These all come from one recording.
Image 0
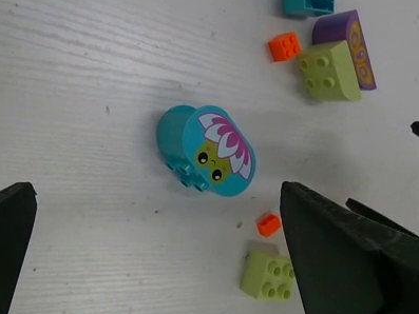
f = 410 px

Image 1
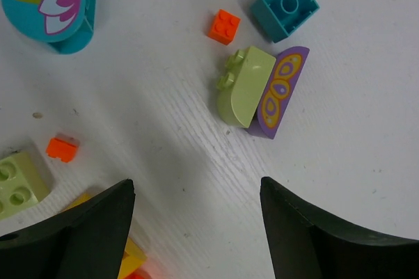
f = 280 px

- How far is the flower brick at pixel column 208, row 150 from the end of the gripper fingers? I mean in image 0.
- Around 10.1cm
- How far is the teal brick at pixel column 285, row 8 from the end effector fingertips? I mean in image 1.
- Around 13.6cm
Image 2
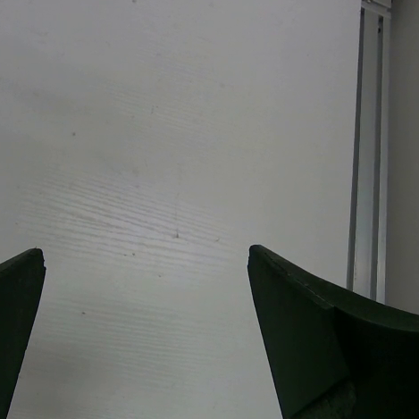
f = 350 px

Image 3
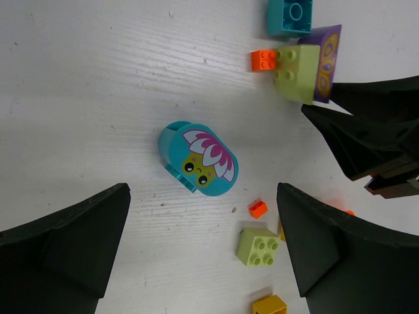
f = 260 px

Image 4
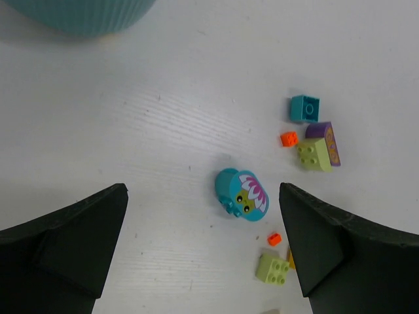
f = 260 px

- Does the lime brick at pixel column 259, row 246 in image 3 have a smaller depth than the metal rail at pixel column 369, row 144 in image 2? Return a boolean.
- True
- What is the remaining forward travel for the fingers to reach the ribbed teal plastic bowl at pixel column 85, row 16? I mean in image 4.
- Around 10.6cm
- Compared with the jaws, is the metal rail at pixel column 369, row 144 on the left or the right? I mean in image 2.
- Right
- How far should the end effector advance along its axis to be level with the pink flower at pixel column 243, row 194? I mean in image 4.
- Around 6.3cm
